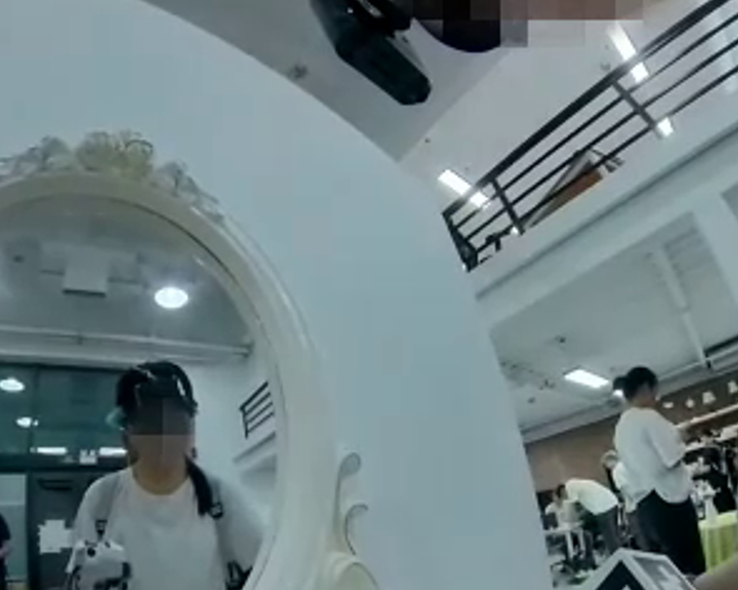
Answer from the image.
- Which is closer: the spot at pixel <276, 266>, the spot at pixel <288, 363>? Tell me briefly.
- Pretty sure it's the spot at pixel <288, 363>.
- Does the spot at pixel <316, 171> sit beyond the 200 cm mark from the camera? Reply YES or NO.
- NO
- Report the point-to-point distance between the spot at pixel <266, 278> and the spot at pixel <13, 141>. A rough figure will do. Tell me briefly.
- Around 36 cm, point to point.
